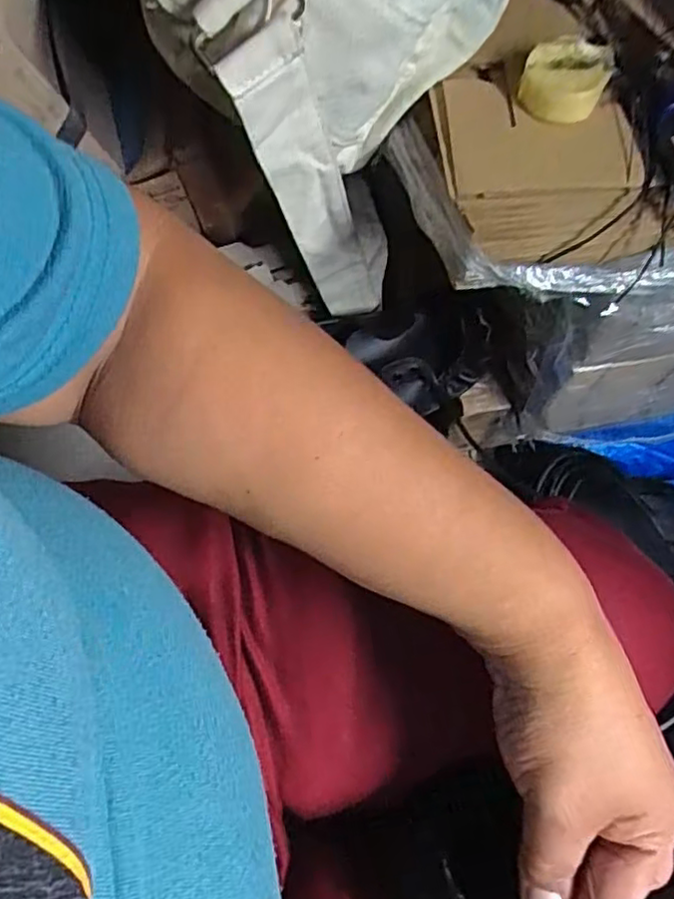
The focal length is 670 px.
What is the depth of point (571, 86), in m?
0.374
